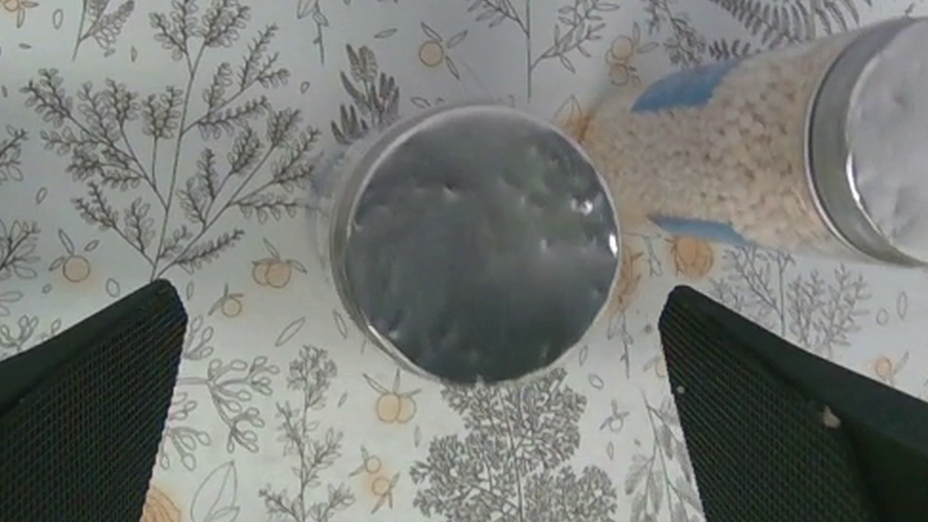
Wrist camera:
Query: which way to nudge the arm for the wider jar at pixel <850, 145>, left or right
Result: right
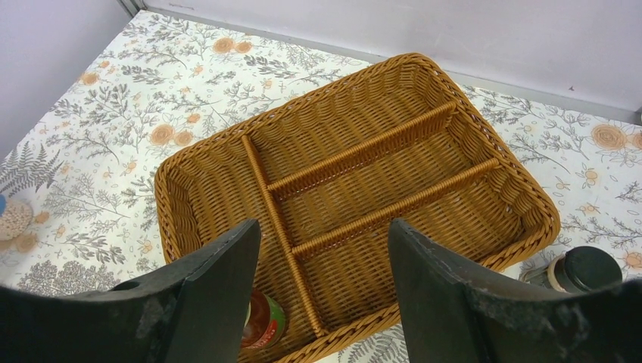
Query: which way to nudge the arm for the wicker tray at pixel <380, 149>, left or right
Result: right
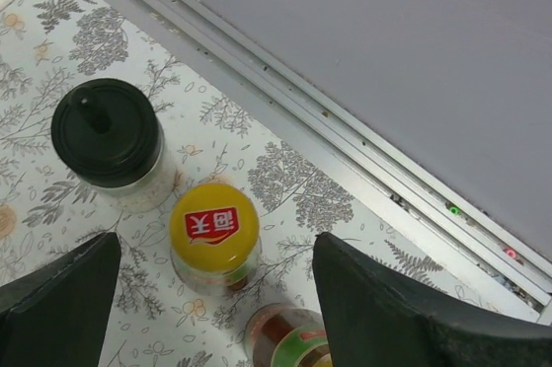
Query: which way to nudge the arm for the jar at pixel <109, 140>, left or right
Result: left
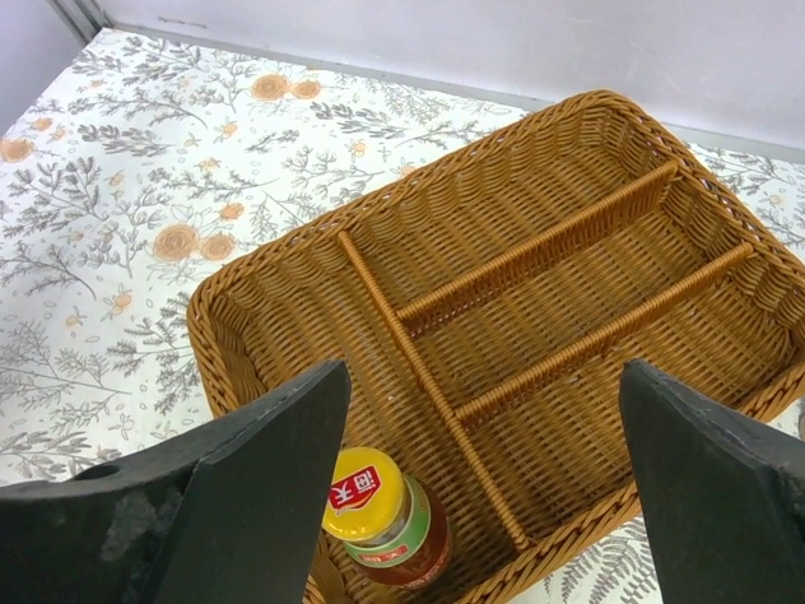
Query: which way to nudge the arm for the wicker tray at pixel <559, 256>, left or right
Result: right
